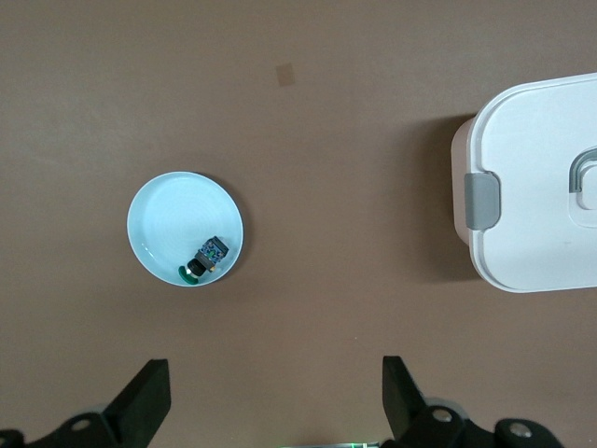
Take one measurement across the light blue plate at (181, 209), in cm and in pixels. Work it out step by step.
True size ~ 18.2 cm
Edges: (185, 172), (185, 286)
Size in the image = 286 - 172 = 114 px
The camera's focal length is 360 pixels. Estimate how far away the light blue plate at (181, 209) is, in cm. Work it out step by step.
Depth = focal length * true size / size in the image = 360 * 18.2 / 114 = 57.5 cm
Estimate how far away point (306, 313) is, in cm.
60.8
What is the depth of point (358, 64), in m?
0.522
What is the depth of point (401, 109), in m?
0.532
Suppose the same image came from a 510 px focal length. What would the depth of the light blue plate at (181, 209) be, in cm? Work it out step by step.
Depth = focal length * true size / size in the image = 510 * 18.2 / 114 = 81.4 cm
